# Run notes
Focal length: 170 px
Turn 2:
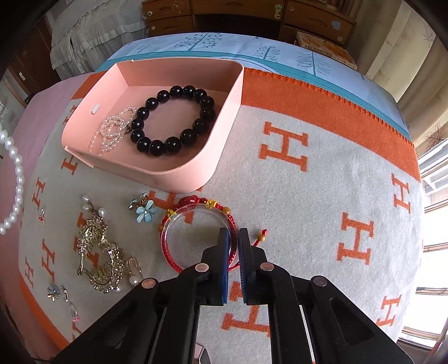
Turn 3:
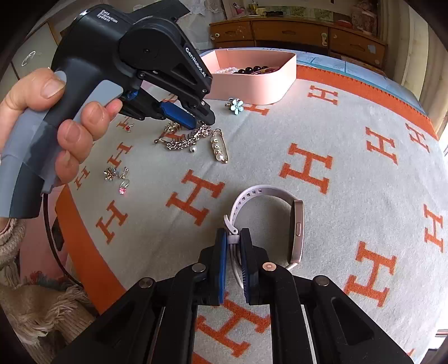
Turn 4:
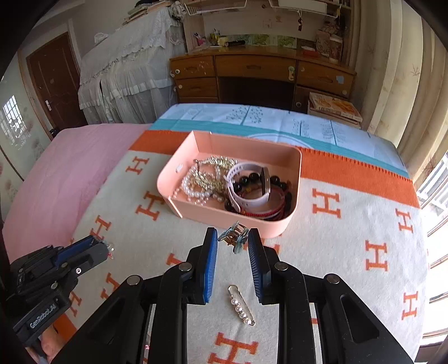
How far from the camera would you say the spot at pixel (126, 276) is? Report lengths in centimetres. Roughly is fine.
Approximately 18 cm.
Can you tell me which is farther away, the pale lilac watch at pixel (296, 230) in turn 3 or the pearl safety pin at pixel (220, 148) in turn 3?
The pearl safety pin is further away.
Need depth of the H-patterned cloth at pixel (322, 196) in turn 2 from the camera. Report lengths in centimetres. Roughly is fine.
Its depth is about 14 cm.
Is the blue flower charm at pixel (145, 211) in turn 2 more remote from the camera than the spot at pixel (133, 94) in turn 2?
Nope.
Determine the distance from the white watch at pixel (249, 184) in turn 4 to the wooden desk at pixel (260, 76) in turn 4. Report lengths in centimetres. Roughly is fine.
About 92 cm apart.
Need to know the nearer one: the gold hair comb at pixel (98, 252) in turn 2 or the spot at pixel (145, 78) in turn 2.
The gold hair comb at pixel (98, 252) in turn 2, I think.
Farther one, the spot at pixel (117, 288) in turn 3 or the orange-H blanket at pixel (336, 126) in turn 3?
The orange-H blanket at pixel (336, 126) in turn 3 sits farther back.
